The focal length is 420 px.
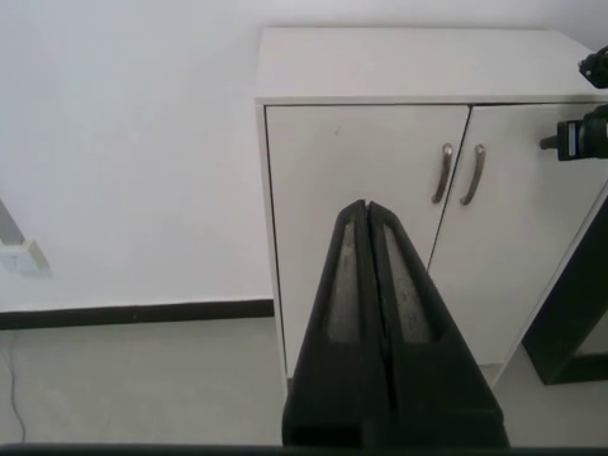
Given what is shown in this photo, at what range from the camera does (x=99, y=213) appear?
974 mm

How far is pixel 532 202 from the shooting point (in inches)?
24.82

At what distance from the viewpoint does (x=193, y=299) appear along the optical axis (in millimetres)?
1192

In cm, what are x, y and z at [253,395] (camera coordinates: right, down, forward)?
(-12.9, 43.7, 108.2)

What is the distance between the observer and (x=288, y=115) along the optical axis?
1.629ft

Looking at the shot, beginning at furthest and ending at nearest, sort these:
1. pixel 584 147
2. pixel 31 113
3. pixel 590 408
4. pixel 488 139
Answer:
pixel 590 408 → pixel 31 113 → pixel 488 139 → pixel 584 147

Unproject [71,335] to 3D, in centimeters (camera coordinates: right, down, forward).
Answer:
(-65.8, 30.4, 121.3)

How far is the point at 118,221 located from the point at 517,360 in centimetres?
112.7

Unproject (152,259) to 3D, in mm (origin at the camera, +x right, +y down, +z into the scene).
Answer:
(-383, 79, 1077)

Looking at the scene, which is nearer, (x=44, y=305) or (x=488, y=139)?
(x=488, y=139)

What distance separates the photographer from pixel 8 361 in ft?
3.812

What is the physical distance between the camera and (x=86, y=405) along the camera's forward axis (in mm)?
1073

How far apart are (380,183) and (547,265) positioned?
1.322ft

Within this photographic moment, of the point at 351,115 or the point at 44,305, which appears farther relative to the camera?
the point at 44,305

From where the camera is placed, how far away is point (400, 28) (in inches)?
28.32

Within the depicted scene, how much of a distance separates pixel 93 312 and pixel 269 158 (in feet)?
3.019

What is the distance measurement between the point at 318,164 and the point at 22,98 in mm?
606

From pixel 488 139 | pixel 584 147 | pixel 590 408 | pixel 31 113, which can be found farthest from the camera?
pixel 590 408

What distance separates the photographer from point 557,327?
3.257 ft

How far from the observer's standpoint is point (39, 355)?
1171 millimetres

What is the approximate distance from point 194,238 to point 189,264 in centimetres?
9.3

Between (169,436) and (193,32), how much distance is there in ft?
2.867

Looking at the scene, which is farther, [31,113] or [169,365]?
[169,365]
